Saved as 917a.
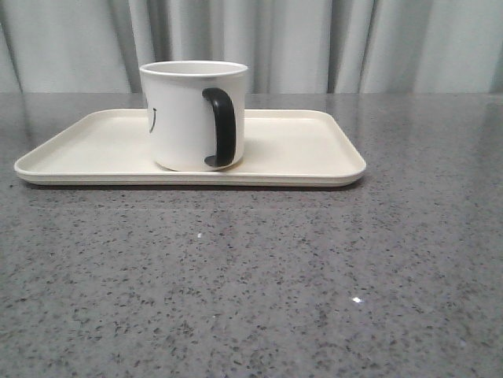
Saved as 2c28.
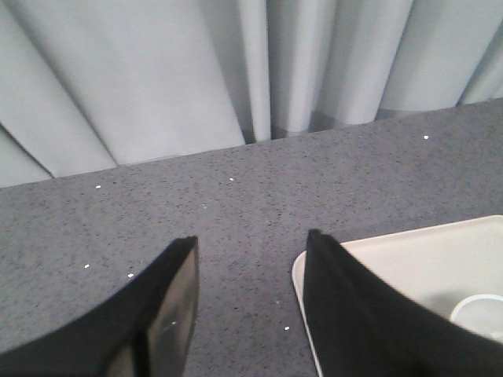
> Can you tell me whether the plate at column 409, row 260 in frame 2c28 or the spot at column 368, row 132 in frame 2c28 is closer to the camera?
The plate at column 409, row 260 in frame 2c28
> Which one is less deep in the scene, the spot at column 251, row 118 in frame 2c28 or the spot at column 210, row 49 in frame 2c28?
The spot at column 210, row 49 in frame 2c28
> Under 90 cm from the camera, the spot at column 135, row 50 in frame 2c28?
Yes
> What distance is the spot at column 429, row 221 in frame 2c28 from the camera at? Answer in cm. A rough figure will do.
51 cm
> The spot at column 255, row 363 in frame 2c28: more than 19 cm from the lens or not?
Yes
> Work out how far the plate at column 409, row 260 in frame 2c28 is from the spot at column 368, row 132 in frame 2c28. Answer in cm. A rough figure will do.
21 cm
